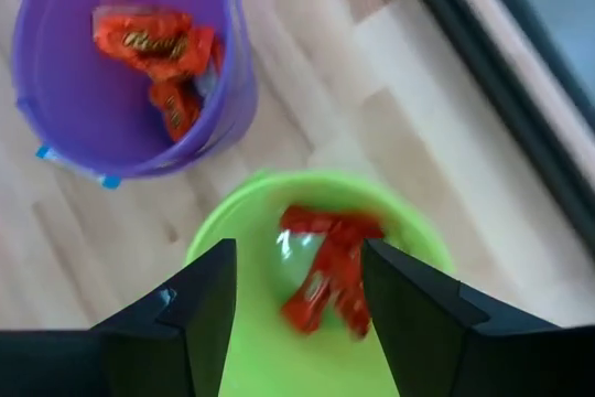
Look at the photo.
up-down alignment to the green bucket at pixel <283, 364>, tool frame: down 14 centimeters
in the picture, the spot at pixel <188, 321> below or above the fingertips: below
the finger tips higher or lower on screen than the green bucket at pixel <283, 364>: higher
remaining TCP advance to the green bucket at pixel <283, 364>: 9 centimeters
